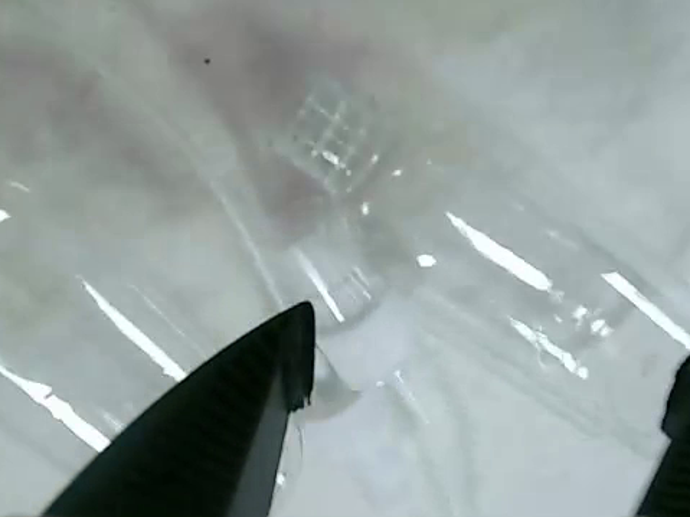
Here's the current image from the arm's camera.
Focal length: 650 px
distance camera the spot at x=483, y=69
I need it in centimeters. About 14.8 centimeters from the camera.
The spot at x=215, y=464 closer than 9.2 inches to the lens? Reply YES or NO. YES
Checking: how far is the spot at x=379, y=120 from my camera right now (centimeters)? 15.0 centimeters, roughly.
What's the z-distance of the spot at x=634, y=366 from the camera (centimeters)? 18.3 centimeters or so.
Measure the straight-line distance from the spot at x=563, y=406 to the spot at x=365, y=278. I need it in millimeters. Roughly 72 millimeters.
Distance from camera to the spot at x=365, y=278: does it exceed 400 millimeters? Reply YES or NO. NO
